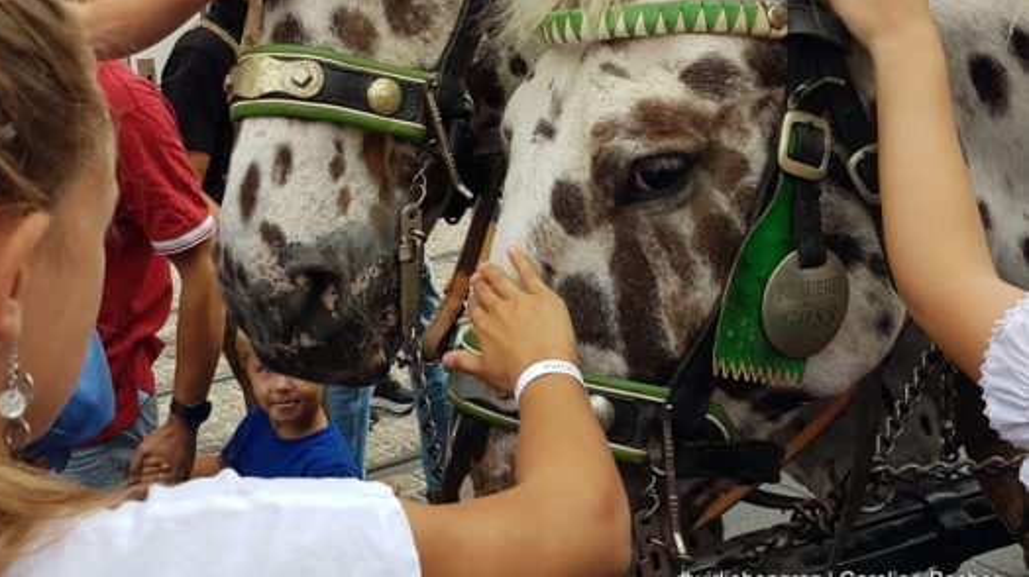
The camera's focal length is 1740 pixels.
(1) Judging from the image, how far is the dangling earring @ <14, 403> from point <26, 28>, in centimeters? Answer in JSON.
Solution: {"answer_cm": 17.8}
(2) Judging from the image, how far is point <546, 193> from point <894, 42>, in centimeters? Answer in JSON.
Solution: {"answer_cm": 21.9}
(3) Could you estimate how far the dangling earring is from the camera, in centimeters? Answer in JSON.
Solution: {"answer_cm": 83.0}
(4) Does point <894, 42> lie beyond 50 centimetres of the camera? Answer in JSON.
Solution: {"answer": true}
(5) Please compare point <546, 193> and point <26, 28> and say which is nearer to the camera. Answer in JSON.
Solution: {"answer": "point <26, 28>"}
(6) Depth reading at point <772, 415>, in centimeters? Answer in JSON.
Solution: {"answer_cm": 108.2}
